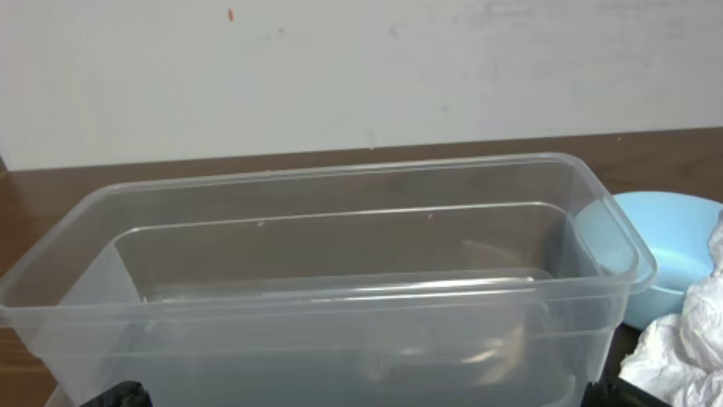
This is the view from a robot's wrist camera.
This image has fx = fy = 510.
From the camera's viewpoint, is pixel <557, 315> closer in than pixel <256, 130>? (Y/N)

Y

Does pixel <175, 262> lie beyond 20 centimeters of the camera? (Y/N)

Y

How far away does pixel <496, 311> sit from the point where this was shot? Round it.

around 22 centimeters

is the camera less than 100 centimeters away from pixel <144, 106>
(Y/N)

Y

